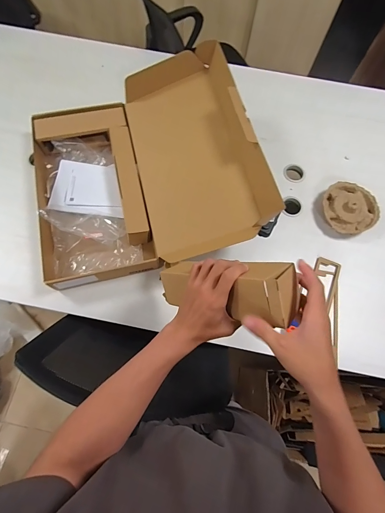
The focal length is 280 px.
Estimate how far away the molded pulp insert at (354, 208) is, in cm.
85.7
